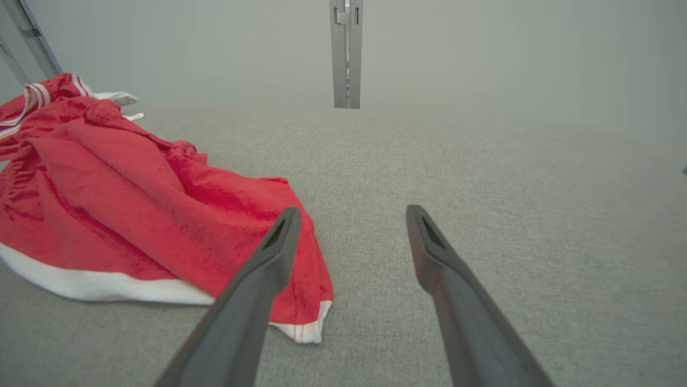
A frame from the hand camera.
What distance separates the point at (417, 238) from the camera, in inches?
3.7 inches.
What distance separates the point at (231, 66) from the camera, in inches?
30.2 inches.
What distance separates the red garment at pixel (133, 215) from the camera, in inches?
7.8 inches.
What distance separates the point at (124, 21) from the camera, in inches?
29.4 inches.
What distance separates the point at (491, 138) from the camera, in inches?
14.1 inches.
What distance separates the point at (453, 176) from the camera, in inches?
11.1 inches.
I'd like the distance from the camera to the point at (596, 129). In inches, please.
16.3 inches.
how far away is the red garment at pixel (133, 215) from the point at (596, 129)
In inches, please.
24.4 inches.
